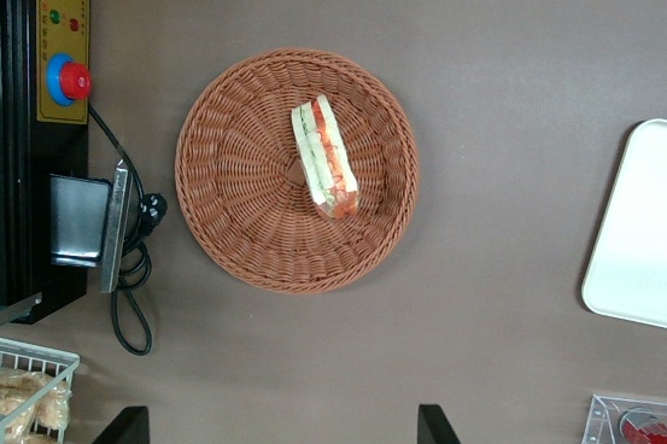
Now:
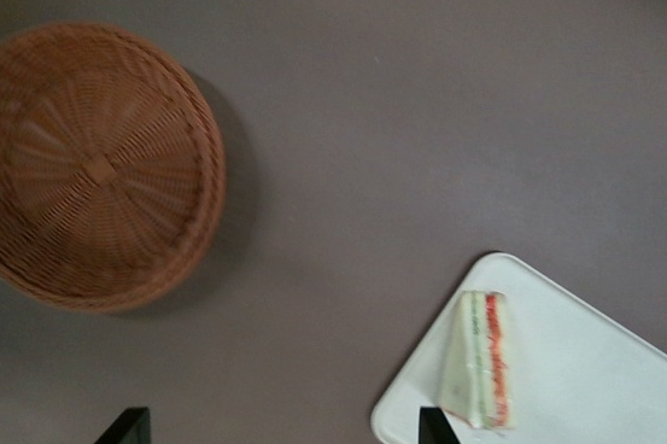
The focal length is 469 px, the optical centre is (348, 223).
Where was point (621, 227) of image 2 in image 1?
out of view
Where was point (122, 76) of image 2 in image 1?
[291, 89]
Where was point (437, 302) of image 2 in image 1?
[605, 182]
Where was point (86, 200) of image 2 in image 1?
[294, 203]
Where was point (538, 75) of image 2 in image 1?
out of view
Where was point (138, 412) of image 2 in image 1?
on the gripper
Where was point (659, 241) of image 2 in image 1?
out of view
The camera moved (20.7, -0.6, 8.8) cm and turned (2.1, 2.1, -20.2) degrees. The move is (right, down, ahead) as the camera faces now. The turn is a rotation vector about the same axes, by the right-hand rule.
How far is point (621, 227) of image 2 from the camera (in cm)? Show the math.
Same point in image 1: out of view, so can't triangulate
Depth by eye: about 51.8 cm
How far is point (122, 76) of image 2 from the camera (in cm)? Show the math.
Same point in image 1: (291, 89)
Lens distortion: small
Without the rotation = (291, 89) rotated by (-2.1, -2.1, 20.2) degrees = (321, 92)
Parallax in x = 321 - 122 = 199 px
Pixels from centre = 321 - 348 = -27 px
Depth = (focal length * move right - pixels from centre * move ahead) / parallax = (469 * 20.7 - (-27) * 8.8) / 199 = (9708.3 - (-237.6)) / 199 = 9945.9 / 199 = 50.0 cm
